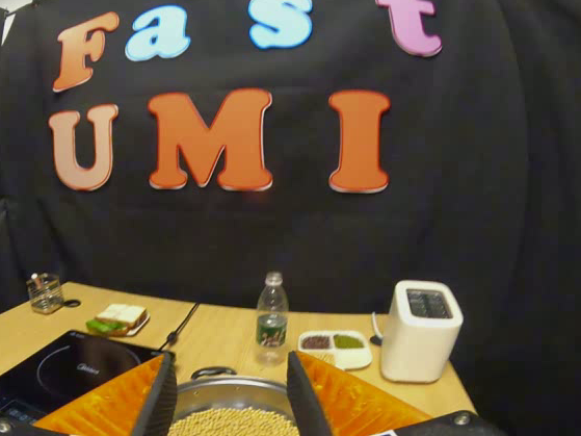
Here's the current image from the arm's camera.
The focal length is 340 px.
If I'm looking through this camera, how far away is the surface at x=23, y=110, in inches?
29.4 inches

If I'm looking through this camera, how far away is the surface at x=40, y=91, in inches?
29.7 inches

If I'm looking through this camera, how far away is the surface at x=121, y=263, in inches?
38.2 inches

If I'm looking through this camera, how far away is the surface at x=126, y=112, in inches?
33.6 inches

